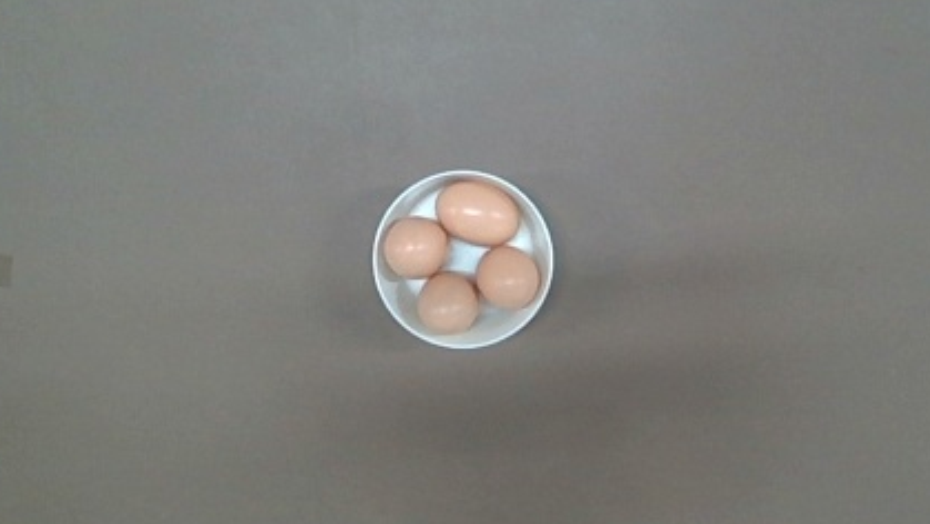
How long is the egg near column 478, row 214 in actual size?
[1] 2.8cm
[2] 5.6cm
2
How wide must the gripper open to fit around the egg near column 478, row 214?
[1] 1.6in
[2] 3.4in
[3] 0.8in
1
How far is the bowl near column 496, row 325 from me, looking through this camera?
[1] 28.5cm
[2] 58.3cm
2
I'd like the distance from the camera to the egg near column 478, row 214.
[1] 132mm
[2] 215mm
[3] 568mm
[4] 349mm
3
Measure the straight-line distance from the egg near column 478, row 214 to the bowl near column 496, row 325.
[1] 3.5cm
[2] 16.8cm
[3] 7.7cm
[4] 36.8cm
3
